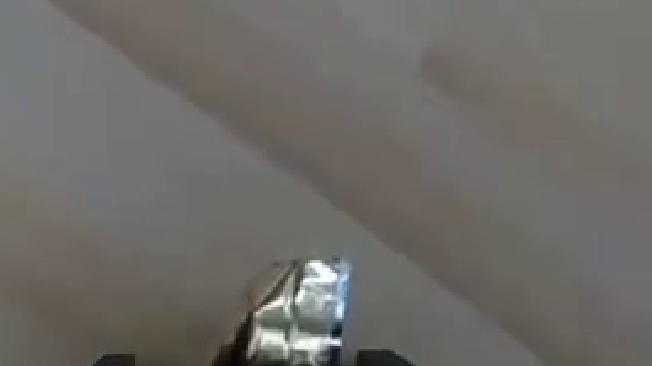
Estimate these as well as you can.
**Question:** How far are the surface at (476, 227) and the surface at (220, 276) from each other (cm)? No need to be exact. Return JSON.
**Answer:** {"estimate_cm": 3}

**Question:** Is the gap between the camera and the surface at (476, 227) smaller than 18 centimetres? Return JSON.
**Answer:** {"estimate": true}

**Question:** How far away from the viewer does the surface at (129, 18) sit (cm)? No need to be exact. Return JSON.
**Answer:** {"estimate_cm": 11}

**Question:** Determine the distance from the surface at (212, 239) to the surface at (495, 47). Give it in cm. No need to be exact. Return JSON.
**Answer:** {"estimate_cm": 5}

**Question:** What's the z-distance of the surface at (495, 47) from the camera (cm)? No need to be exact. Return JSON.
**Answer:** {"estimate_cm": 12}

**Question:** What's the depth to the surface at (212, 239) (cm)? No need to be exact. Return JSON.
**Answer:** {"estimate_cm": 11}

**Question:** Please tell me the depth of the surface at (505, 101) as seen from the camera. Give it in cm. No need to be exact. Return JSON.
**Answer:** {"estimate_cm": 11}

